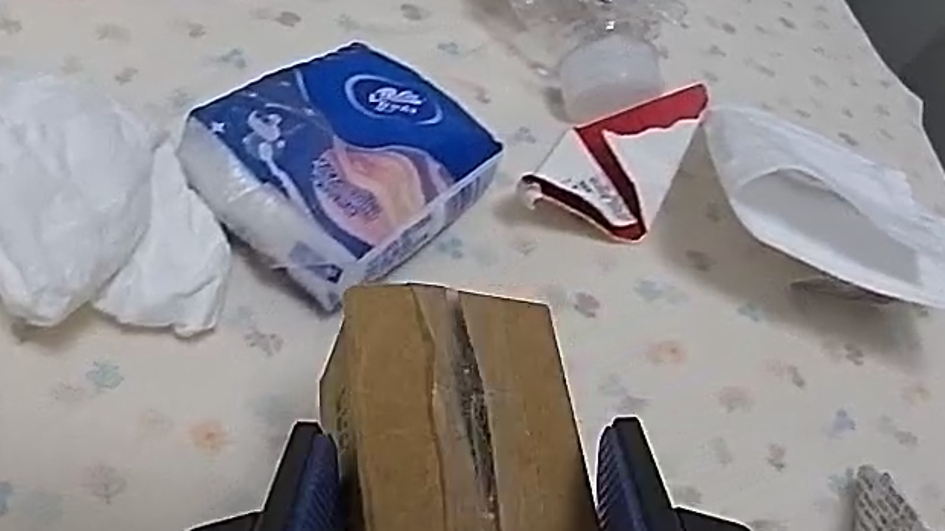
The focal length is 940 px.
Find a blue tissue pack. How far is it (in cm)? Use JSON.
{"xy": [338, 162], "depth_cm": 21.0}
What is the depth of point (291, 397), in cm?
19.1
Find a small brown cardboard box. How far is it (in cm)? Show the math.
Pixel: (440, 394)
Edge pixels: (342, 467), (581, 453)
Apparent size = sqrt((581 - 342)**2 + (467 - 453)**2) = 239 px
Physical size ~ 3.2 cm
Depth = focal length * physical size / apparent size = 940 * 3.2 / 239 = 12.6 cm
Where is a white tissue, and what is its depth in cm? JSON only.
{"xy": [60, 195], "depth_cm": 16.7}
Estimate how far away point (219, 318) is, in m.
0.199
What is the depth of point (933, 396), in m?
0.261
